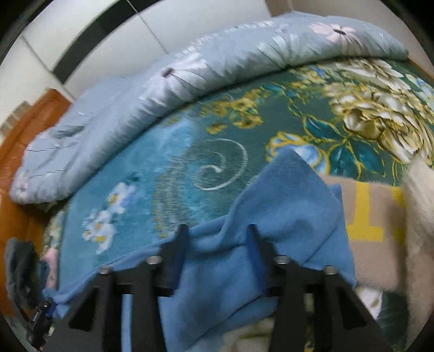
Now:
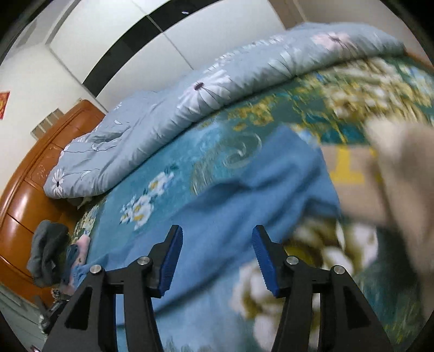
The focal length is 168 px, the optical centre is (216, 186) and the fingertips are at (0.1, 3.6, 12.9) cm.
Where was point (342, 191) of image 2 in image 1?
[359, 254]
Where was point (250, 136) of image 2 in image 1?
[230, 143]
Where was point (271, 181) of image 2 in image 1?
[270, 238]
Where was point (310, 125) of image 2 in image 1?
[315, 137]
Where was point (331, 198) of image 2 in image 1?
[346, 266]
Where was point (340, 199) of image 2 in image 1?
[356, 267]
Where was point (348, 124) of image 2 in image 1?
[361, 140]
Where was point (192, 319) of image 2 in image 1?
out of view
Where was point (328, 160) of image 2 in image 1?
[346, 205]
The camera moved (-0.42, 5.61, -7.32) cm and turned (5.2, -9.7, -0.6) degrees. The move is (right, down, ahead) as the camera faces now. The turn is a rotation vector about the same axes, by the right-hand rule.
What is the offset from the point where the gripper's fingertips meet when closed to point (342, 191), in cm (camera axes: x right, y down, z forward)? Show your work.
Same point in image 1: (359, 254)
Lens distortion: too large to triangulate
Depth by eye ≈ 13.9 cm
Right of the camera ≈ 13.2 cm
Down from the camera ≈ 0.5 cm
Offset = (right, down, depth) - fingertips = (13.2, 0.5, 13.9) - (0.1, 3.6, 12.9) = (13.1, -3.1, 1.0) cm
Would closing now pinch that exact spot? no
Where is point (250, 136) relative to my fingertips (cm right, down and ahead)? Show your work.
Same point in image 1: (230, 143)
Lens distortion: too large to triangulate
Depth by eye ≈ 29.9 cm
Right of the camera ≈ 6.3 cm
Down from the camera ≈ -9.4 cm
Offset = (right, down, depth) - fingertips = (6.3, -9.4, 29.9) - (0.1, 3.6, 12.9) = (6.2, -13.0, 17.0) cm
Would closing now pinch that exact spot? no
